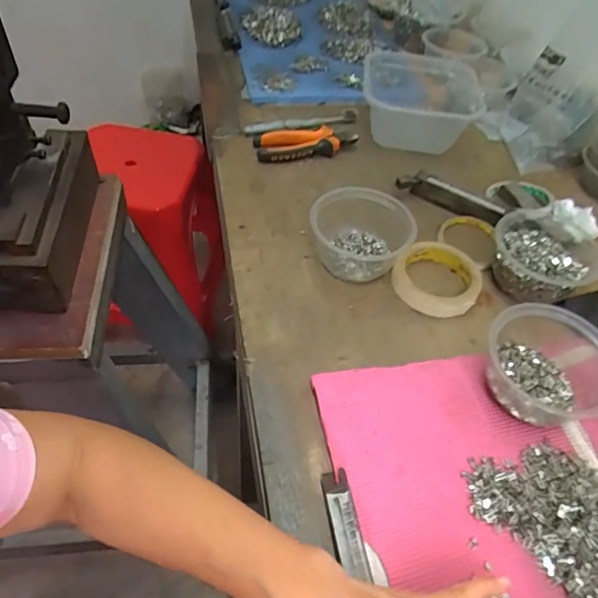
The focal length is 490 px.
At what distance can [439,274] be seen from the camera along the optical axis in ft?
1.90

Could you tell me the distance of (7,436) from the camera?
0.946 ft

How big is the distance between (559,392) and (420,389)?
0.13 meters

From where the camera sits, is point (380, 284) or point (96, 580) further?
point (96, 580)

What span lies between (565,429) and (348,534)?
0.23 meters

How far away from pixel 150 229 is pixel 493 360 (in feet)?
2.53

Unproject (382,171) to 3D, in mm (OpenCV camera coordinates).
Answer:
(119, -181, 697)

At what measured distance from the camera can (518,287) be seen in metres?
0.53

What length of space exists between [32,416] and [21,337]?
202mm

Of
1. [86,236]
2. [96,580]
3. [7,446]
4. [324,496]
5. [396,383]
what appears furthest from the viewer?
[96,580]

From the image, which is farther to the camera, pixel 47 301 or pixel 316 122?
pixel 316 122

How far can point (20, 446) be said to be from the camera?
0.966 feet

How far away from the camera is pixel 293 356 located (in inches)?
19.20

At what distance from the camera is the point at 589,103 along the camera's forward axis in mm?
704

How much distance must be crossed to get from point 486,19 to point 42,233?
0.95 m

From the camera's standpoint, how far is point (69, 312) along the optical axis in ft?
1.79

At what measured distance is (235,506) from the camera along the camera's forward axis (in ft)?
1.10

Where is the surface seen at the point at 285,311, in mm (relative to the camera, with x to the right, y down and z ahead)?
(-14, 13, 524)

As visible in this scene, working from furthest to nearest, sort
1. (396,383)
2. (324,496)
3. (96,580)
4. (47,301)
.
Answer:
(96,580), (47,301), (396,383), (324,496)

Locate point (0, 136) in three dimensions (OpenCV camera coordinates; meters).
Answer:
(-0.293, -0.159, 0.481)

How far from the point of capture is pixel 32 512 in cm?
32.5

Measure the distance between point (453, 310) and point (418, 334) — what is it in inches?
1.95
